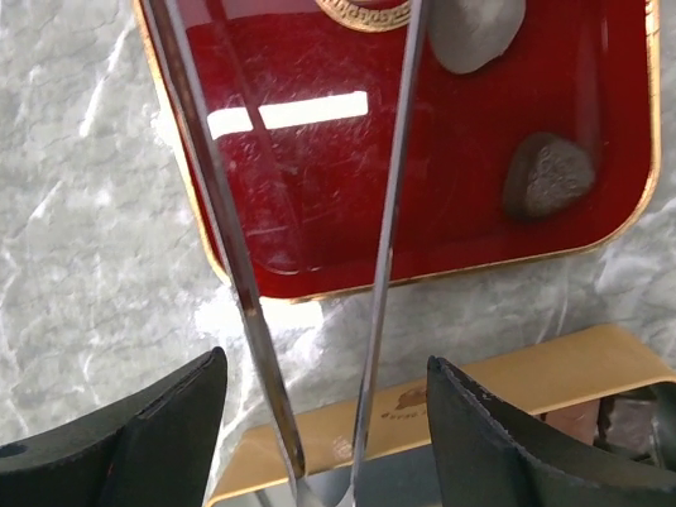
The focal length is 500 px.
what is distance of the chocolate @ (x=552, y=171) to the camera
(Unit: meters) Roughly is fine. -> 0.18 m
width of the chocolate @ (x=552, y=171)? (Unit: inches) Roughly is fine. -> 1 in
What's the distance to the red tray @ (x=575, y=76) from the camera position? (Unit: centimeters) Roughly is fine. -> 18 cm
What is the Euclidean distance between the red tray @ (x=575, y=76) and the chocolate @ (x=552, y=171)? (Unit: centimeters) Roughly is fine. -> 4 cm
